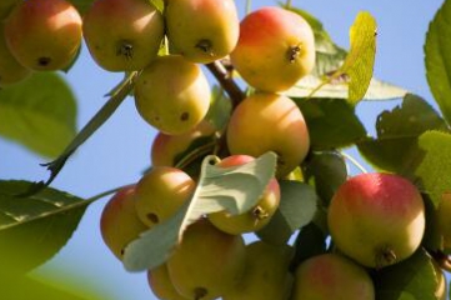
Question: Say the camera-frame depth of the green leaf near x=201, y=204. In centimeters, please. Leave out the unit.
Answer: 37.3

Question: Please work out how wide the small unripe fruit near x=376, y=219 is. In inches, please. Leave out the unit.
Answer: 1.2

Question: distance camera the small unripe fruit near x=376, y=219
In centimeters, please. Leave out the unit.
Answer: 41.4

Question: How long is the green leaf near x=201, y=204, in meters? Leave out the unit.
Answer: 0.052

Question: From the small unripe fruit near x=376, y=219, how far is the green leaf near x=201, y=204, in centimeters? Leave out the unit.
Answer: 6.8

